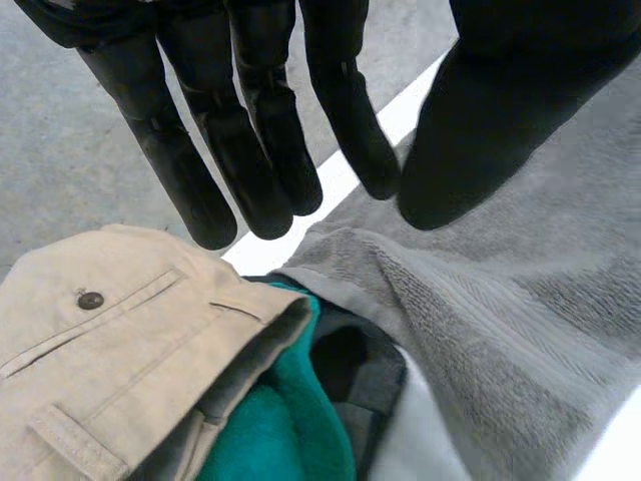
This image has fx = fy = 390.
Is the camera more than 45 centimetres away from the button at (91, 299)?
A: No B: Yes
Answer: A
Between the spot at pixel (10, 328) and the button at (91, 299), what's the distance?
A: 2.5 centimetres B: 4.8 centimetres C: 1.3 centimetres D: 0.7 centimetres
Answer: B
What's the depth to the spot at pixel (161, 436)?
A: 11.9 centimetres B: 54.5 centimetres C: 32.8 centimetres D: 19.8 centimetres
Answer: D
The spot at pixel (493, 445) or the spot at pixel (42, 276): which one is nearer the camera?
A: the spot at pixel (493, 445) B: the spot at pixel (42, 276)
Answer: A
depth of the spot at pixel (266, 454)
A: 23.3 centimetres B: 12.1 centimetres
Answer: A
Is the spot at pixel (10, 328) farther from the camera than the spot at pixel (111, 242)?
A: No B: Yes
Answer: A
The spot at pixel (51, 59) — depth?
A: 53.4 centimetres B: 247.3 centimetres C: 148.4 centimetres D: 89.0 centimetres
Answer: A
Give me the direct distance from the spot at pixel (266, 454) to the spot at pixel (111, 242).
A: 31.0 centimetres B: 20.6 centimetres
Answer: B
